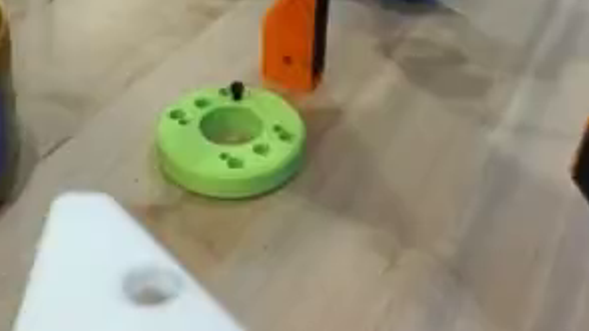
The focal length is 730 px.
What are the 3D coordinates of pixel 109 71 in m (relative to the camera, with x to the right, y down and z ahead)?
(-0.131, -0.066, 0.504)

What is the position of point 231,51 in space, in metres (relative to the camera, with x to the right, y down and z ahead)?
(-0.046, -0.084, 0.528)

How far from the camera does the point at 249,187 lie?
1.332ft

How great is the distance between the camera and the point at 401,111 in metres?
0.48

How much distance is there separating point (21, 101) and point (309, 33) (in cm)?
19.7

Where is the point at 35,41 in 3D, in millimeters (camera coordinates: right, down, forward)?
(-194, -93, 530)

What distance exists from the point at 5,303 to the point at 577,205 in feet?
1.01

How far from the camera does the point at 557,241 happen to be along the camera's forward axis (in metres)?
0.40

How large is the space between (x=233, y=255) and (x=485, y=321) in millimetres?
127

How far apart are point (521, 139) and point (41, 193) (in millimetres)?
292

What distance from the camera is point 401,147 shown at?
1.493 feet

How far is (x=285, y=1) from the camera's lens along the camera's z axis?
45.9 cm

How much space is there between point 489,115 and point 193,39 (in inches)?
8.60

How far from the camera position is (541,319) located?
1.191 ft

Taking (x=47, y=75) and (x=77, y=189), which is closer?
(x=77, y=189)

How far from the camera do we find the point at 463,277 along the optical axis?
0.38 meters

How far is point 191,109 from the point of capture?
17.35 inches

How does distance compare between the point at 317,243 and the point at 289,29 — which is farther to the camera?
the point at 289,29

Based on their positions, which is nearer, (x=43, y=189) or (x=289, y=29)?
(x=43, y=189)

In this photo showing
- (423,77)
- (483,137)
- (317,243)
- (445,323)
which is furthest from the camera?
(423,77)

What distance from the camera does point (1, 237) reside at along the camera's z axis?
1.256 ft

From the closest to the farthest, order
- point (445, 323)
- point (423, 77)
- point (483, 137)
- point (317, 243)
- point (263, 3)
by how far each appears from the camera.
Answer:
point (445, 323) < point (317, 243) < point (483, 137) < point (423, 77) < point (263, 3)

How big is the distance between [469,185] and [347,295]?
11.2 cm
